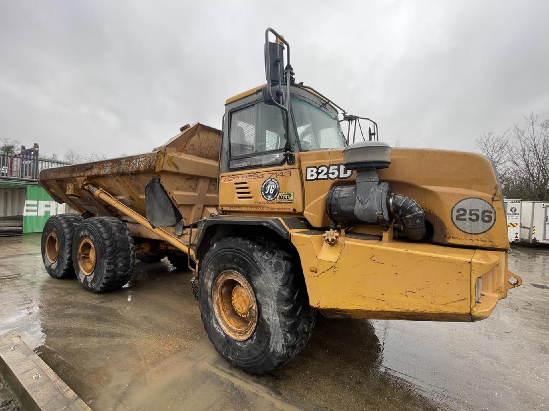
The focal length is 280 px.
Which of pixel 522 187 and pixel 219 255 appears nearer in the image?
pixel 219 255

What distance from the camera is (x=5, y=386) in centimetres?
240

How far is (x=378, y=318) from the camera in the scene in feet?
6.79

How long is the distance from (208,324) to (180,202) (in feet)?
6.58

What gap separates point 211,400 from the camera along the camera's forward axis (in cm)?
228

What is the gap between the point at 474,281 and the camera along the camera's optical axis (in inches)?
65.4

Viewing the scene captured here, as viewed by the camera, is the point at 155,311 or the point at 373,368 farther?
the point at 155,311

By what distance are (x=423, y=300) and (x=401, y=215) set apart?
1.92ft

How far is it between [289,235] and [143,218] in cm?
339

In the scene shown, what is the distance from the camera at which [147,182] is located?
14.2 ft

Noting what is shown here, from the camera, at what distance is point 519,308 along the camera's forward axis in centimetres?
456

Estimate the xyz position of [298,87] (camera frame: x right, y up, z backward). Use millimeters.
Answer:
(250, 1237, -2959)

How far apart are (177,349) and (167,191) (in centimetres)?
218

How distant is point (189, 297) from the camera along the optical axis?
4680 mm

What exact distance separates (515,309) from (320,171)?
4.46 m

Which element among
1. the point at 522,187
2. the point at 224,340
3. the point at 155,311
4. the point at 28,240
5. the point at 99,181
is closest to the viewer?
the point at 224,340

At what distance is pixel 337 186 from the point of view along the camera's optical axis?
2404 mm

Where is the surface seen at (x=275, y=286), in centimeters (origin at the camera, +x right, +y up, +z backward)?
(1, -68, -237)

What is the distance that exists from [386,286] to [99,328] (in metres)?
3.43

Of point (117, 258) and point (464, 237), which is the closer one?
point (464, 237)

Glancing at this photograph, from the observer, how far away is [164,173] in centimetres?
409

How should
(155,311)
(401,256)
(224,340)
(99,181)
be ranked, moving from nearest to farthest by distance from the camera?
(401,256) < (224,340) < (155,311) < (99,181)

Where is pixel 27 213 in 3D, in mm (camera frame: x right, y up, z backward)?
(-10648, -339, -12188)
